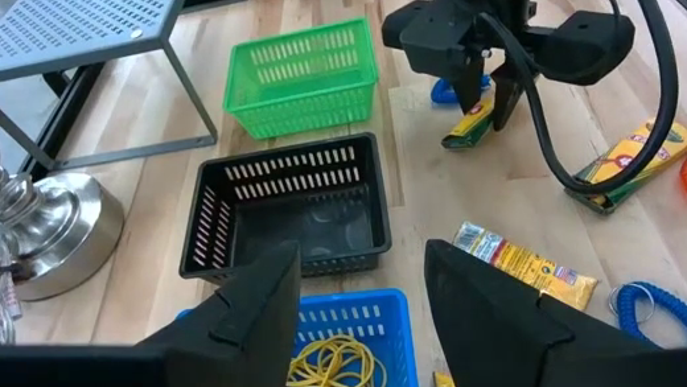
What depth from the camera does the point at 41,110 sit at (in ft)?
1.867

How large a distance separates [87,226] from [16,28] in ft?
0.762

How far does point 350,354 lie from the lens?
11.68 inches

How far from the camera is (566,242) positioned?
32.6cm

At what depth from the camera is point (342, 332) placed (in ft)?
0.968

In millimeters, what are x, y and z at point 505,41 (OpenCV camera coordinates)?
(111, -105, 294)

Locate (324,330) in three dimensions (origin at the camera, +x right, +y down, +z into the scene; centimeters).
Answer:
(-1.3, 9.4, 29.4)

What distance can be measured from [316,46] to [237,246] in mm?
241

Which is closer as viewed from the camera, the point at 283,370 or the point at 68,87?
the point at 283,370

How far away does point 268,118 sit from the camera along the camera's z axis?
418 millimetres

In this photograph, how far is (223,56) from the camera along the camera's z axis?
56.3cm

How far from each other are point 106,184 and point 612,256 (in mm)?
475

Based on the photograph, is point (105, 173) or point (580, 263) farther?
point (105, 173)

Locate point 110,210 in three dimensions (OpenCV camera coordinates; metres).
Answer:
(-0.225, 0.017, 0.402)

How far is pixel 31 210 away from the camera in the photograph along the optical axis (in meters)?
0.359

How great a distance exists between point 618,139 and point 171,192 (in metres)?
0.418

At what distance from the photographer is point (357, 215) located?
371 mm

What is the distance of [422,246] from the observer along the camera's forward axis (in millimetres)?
345

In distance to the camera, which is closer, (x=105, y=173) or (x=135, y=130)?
(x=105, y=173)

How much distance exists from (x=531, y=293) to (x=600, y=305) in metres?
0.266

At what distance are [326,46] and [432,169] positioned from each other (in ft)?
0.632

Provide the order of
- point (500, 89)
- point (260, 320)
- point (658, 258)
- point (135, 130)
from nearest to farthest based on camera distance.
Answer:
1. point (260, 320)
2. point (658, 258)
3. point (500, 89)
4. point (135, 130)

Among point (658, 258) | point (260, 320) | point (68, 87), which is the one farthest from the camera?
point (68, 87)
